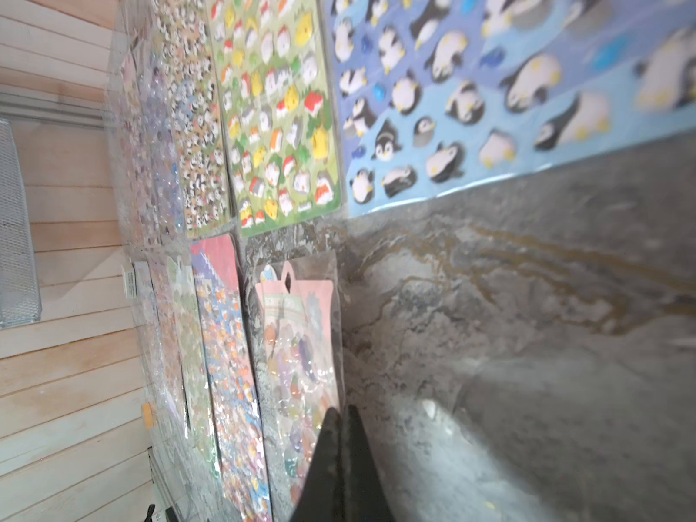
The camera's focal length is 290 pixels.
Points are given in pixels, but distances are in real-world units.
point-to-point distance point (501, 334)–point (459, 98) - 6.0 cm
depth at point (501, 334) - 7.9 cm
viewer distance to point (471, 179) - 7.8 cm
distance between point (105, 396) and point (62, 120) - 56.2 cm
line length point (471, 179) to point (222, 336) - 21.8 cm
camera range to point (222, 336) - 23.3 cm
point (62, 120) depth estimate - 60.0 cm
